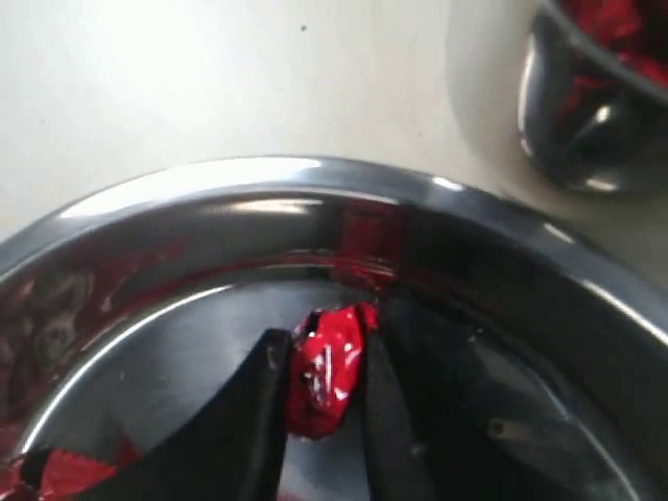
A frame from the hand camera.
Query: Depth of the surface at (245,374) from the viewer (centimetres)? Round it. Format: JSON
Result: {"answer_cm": 9}
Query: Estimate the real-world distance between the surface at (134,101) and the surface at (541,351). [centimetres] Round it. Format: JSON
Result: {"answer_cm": 13}
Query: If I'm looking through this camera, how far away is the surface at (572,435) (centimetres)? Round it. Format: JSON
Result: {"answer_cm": 13}
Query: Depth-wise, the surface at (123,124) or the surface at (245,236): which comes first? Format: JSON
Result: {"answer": "surface at (245,236)"}
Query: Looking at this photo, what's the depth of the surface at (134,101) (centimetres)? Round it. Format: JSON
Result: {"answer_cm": 16}
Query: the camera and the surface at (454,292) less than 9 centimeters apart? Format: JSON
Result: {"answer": false}
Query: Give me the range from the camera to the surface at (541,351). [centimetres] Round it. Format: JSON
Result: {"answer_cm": 12}
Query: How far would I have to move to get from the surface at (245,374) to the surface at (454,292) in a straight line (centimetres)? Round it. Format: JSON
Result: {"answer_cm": 6}
